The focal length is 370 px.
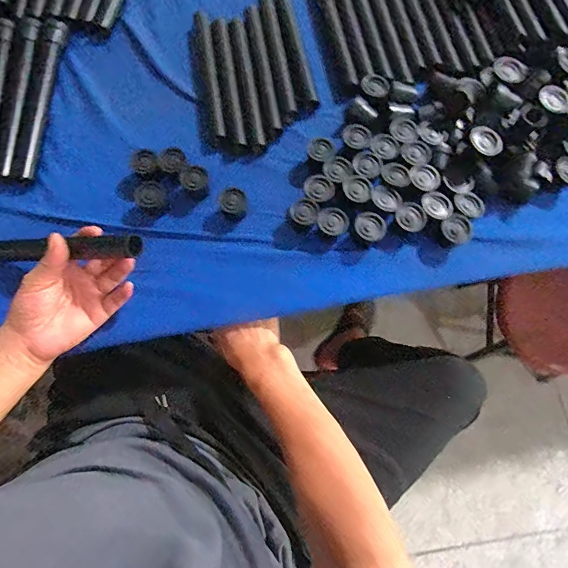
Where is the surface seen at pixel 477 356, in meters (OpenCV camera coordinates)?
(0.519, 0.194, 0.998)

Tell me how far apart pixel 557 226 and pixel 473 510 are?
2.713ft

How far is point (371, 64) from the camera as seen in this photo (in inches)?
20.36

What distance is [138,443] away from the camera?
39.2 cm

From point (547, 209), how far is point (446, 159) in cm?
14.8

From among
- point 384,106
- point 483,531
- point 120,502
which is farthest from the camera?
point 483,531

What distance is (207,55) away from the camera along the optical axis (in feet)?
1.752

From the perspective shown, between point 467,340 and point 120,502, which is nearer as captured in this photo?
point 120,502

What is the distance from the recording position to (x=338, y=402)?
53.7cm

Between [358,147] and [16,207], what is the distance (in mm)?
437

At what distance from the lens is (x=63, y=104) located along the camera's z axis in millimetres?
507

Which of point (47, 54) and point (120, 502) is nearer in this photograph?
point (120, 502)

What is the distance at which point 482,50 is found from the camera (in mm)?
525

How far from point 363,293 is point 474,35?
41.2 cm

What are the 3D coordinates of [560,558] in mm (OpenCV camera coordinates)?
(693, 688, 934)

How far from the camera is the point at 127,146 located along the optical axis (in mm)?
471

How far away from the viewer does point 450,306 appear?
3.649 feet

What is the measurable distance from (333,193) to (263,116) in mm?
150

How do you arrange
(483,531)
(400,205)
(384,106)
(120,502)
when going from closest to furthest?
(120,502), (400,205), (384,106), (483,531)

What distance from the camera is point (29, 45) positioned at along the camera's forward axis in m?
0.520

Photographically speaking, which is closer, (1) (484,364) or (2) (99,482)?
(2) (99,482)

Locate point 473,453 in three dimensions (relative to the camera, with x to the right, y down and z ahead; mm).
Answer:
(610, 545, 1196)

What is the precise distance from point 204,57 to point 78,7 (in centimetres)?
20.2
